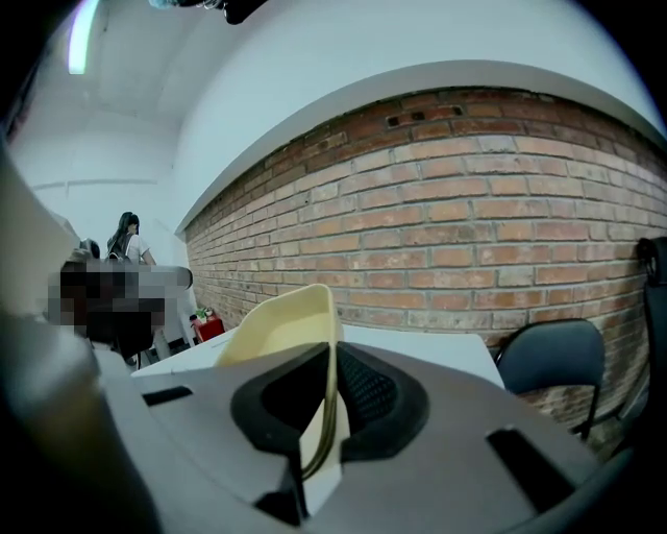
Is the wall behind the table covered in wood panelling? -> No, it's brick.
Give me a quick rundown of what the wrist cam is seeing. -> The gripper is up close to a pale yellow container, with a white table behind it. A brick wall runs across the background with a dark chair on the right. On the left there's a person with long dark hair, plus a pixelated patch.
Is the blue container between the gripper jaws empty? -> The container at the gripper jaws is pale yellow, not blue.
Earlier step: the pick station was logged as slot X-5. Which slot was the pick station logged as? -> Slot X-5.
What depth does the camera see the point at (199, 176) at? -> 732 mm.
Say the depth of the container located at (271, 324). -> 183 mm.
Camera-to-point at (348, 256) range? -> 480 mm.
